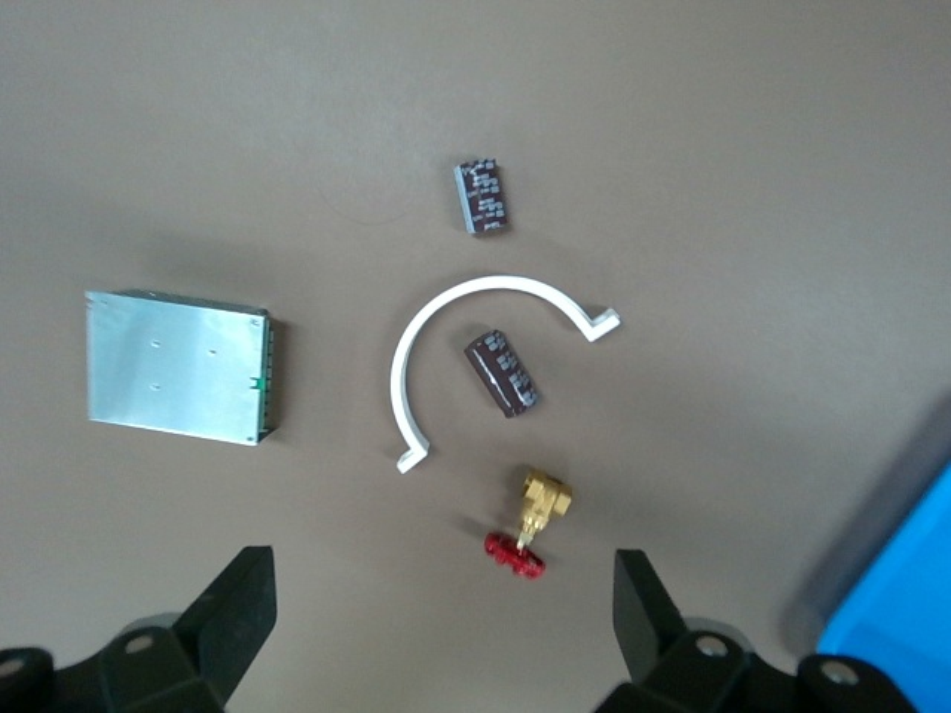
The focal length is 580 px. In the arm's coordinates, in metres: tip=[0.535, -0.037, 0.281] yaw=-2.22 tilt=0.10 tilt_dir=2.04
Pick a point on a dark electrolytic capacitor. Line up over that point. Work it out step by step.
Dark electrolytic capacitor: at (491, 355)
Spot straight below the gripper: (481, 384)
Offset right in the picture ≈ 0.008 m
Offset up in the picture ≈ 0.022 m
Picture right, in the arm's axes = (cos(yaw), sin(yaw)) = (cos(-2.22), sin(-2.22)) = (-0.605, -0.797)
Picture up, in the arm's axes = (-sin(yaw), cos(yaw)) = (0.797, -0.605)
Move = offset right * picture right + offset up * picture up = 0.008 * (-0.605, -0.797) + 0.022 * (0.797, -0.605) = (0.013, -0.020) m
New position = tip + move = (0.535, -0.037) + (0.013, -0.020) = (0.548, -0.057) m
Distance to move = sqrt(0.013^2 + (-0.020)^2) = 0.024 m
Already lined up (within 0.02 m)? 0.024 >= 0.02, so no
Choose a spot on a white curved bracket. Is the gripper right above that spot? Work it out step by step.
White curved bracket: at (596, 327)
Spot straight below the gripper: (481, 384)
Offset right in the picture ≈ 0.084 m
Offset up in the picture ≈ 0.042 m
Picture right, in the arm's axes = (cos(yaw), sin(yaw)) = (cos(-2.22), sin(-2.22)) = (-0.605, -0.797)
Picture up, in the arm's axes = (-sin(yaw), cos(yaw)) = (0.797, -0.605)
Move = offset right * picture right + offset up * picture up = 0.084 * (-0.605, -0.797) + 0.042 * (0.797, -0.605) = (-0.017, -0.092) m
New position = tip + move = (0.535, -0.037) + (-0.017, -0.092) = (0.518, -0.129) m
Distance to move = sqrt((-0.017)^2 + (-0.092)^2) = 0.094 m
Lined up (within 0.02 m)? 0.094 >= 0.02, so no
